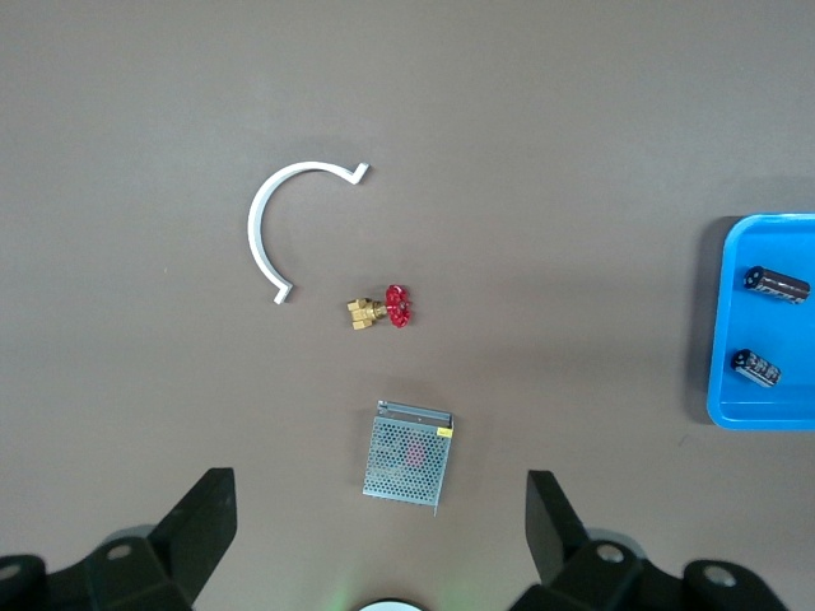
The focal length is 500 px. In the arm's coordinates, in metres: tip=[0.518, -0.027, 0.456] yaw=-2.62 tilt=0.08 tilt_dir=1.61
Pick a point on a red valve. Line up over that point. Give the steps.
Red valve: at (397, 298)
Spot straight below the gripper: (416, 303)
Offset right in the picture ~ -0.021 m
Offset up in the picture ~ 0.012 m
Picture right, in the arm's axes = (cos(yaw), sin(yaw)) = (cos(-2.62), sin(-2.62)) = (-0.867, -0.498)
Picture up, in the arm's axes = (-sin(yaw), cos(yaw)) = (0.498, -0.867)
Move = offset right * picture right + offset up * picture up = -0.021 * (-0.867, -0.498) + 0.012 * (0.498, -0.867) = (0.024, 0.000) m
New position = tip + move = (0.518, -0.027) + (0.024, 0.000) = (0.542, -0.027) m
Distance to move = sqrt(0.024**2 + 0.000**2) = 0.024 m
Already lined up (within 0.02 m)? 0.024 >= 0.02, so no
